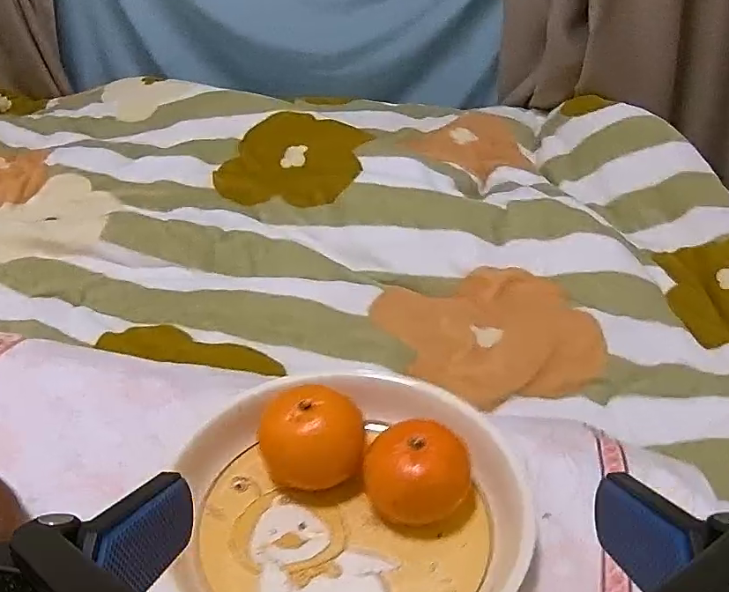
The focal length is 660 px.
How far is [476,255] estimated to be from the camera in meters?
0.855

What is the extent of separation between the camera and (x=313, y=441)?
13.49 inches

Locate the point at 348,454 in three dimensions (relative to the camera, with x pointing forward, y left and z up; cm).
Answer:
(34.5, 0.9, -8.4)

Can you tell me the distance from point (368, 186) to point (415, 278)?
0.174 meters

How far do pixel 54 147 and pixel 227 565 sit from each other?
1086 mm

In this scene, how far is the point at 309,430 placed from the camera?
345mm

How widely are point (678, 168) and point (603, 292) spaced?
35.7 cm

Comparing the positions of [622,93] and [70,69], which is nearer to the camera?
[622,93]

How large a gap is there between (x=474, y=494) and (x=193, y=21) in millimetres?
1479

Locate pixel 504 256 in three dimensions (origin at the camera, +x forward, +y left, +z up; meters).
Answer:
(0.855, -0.184, 0.053)

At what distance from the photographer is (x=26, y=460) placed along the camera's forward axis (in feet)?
1.256

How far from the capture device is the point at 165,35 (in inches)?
60.39

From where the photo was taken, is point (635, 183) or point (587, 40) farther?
point (587, 40)

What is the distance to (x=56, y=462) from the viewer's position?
384mm

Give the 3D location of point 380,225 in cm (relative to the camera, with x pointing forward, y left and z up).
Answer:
(89.6, -2.1, 9.7)

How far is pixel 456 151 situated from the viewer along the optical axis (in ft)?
3.629

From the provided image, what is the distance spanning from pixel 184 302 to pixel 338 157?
1.124ft

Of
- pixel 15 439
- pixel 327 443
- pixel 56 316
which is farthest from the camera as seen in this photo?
pixel 56 316

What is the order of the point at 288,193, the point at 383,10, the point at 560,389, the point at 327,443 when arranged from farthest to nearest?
1. the point at 383,10
2. the point at 288,193
3. the point at 560,389
4. the point at 327,443

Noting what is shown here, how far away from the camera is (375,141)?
3.378ft

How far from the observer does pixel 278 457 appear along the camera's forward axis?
34.7 centimetres

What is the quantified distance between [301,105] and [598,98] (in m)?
0.556

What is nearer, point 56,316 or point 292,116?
point 56,316
